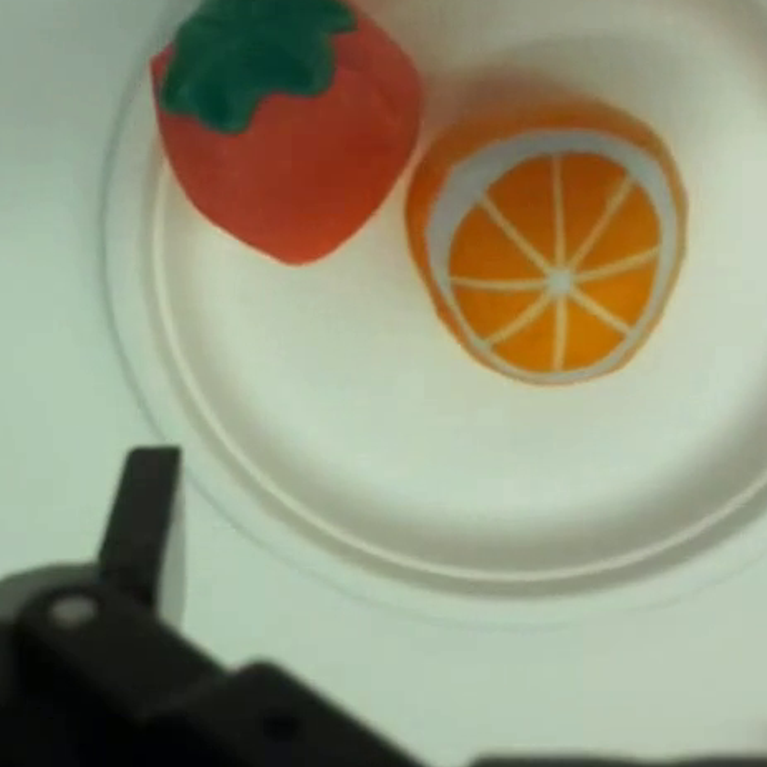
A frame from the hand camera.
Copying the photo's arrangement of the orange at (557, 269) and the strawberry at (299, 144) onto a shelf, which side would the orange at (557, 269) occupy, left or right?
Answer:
Right
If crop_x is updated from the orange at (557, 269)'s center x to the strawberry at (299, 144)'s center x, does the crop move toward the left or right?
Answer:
Left
